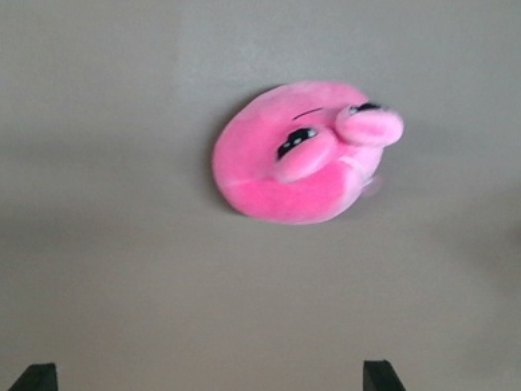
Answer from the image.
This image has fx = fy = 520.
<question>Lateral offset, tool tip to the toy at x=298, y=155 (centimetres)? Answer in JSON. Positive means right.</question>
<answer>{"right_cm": 6.0}</answer>
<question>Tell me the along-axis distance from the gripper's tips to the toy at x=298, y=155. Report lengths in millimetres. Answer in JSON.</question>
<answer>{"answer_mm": 300}</answer>
